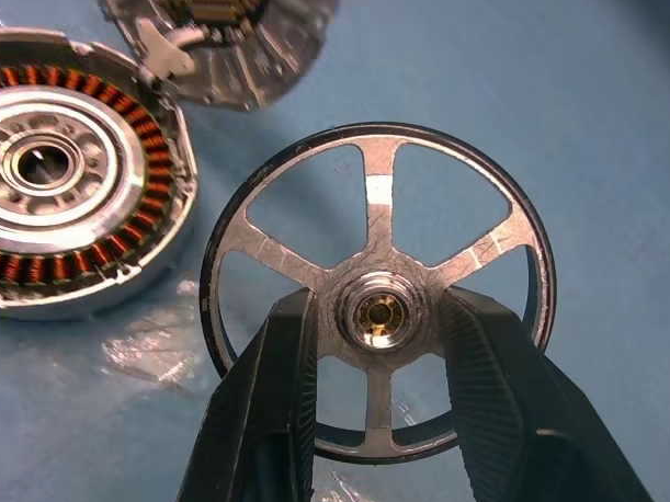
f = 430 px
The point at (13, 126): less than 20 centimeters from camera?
yes
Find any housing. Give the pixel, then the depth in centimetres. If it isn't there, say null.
(61, 175), 15 centimeters
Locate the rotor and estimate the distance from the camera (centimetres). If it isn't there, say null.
(378, 306), 10 centimeters
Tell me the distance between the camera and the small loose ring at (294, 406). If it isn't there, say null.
null
